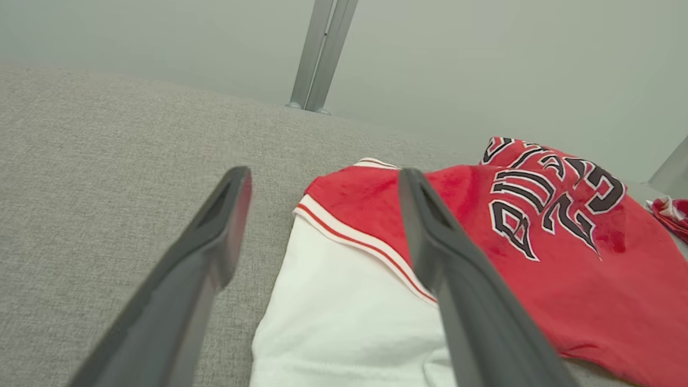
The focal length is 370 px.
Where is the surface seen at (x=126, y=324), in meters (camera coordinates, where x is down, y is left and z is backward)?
(0.022, 0.036, -0.060)

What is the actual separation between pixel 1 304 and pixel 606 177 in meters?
0.441

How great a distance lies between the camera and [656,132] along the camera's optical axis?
97.5 centimetres

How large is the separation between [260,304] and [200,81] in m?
0.609

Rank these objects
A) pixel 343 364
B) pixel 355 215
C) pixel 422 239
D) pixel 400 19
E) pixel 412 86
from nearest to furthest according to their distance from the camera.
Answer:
pixel 422 239, pixel 343 364, pixel 355 215, pixel 400 19, pixel 412 86

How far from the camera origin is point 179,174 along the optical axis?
27.0 cm

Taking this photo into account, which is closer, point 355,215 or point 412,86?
point 355,215

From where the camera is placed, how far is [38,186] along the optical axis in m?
0.222

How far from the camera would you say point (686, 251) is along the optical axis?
45.7 centimetres

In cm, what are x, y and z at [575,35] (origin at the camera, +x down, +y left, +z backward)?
(-33.1, -48.3, -77.0)

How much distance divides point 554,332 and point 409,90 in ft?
2.037

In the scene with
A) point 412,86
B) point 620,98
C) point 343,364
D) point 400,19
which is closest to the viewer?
point 343,364

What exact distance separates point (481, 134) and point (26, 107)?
848mm

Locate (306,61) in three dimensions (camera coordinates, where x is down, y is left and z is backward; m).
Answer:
(-0.262, 0.073, -0.709)

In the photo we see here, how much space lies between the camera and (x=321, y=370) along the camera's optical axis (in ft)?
0.633

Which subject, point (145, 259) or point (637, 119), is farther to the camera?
point (637, 119)

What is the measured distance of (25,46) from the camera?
23.58 inches

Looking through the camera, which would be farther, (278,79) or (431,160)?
(278,79)

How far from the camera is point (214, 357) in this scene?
0.184 meters

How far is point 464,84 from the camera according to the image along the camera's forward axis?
0.796m

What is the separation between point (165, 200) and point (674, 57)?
110.3 centimetres

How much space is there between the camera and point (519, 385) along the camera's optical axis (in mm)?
58

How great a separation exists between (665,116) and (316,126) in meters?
0.999
